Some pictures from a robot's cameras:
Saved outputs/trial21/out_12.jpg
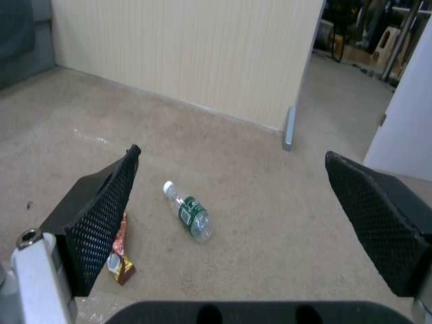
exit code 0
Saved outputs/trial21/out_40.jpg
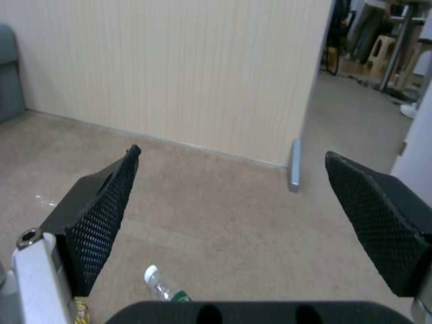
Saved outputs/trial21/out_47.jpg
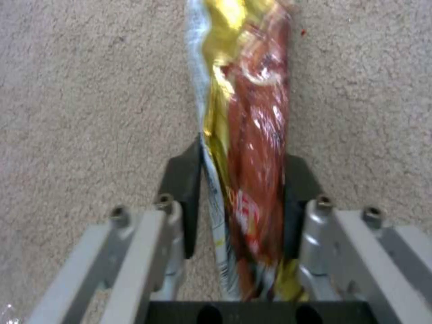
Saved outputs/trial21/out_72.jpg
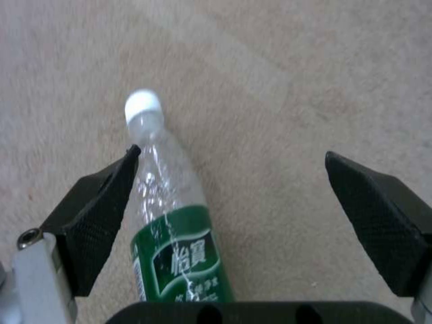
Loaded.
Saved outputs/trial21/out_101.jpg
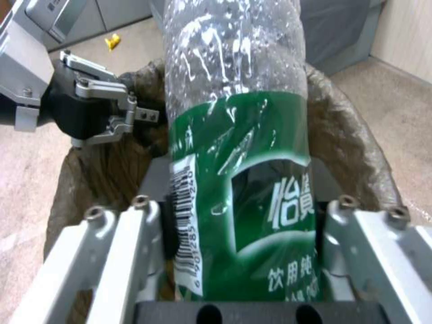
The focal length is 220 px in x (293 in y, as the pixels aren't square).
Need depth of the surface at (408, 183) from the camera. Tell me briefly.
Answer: Roughly 56.2 cm.
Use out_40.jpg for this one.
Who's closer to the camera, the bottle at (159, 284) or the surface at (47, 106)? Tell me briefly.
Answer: Going with the bottle at (159, 284).
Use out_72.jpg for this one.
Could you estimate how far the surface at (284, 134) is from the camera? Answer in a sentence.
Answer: It's 20.9 cm away.
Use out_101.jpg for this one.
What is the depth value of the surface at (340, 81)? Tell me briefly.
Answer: Roughly 87.0 cm from the viewpoint.
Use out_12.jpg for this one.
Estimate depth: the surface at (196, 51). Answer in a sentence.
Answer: Its depth is about 103.5 cm.
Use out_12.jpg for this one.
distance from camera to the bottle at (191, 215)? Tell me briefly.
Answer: 55.3 cm or so.
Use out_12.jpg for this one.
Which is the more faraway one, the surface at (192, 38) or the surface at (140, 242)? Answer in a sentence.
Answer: It would be the surface at (192, 38).
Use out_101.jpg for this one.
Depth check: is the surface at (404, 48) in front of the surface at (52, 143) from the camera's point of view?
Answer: yes
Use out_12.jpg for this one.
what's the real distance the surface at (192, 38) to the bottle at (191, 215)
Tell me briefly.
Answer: Best guess: 70.3 cm.
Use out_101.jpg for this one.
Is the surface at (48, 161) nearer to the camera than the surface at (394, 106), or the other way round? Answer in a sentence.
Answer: The surface at (394, 106) sits closer.
